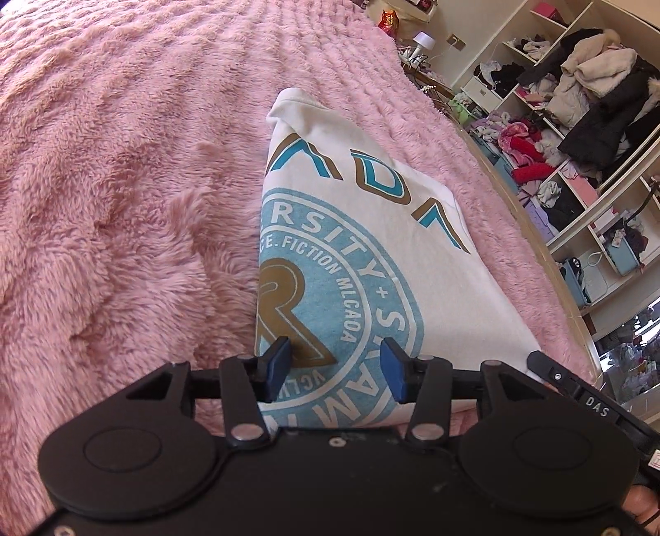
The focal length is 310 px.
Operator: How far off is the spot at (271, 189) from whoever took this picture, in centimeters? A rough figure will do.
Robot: 21 centimeters.
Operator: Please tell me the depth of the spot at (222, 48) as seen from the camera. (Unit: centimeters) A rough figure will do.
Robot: 36 centimeters.
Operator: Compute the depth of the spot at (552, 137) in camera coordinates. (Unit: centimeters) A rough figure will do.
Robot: 156 centimeters.
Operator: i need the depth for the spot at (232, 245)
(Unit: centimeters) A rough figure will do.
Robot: 20 centimeters.
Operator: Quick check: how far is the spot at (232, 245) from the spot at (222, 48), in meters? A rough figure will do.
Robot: 0.39 meters.
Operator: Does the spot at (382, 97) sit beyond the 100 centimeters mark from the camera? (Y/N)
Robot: N.
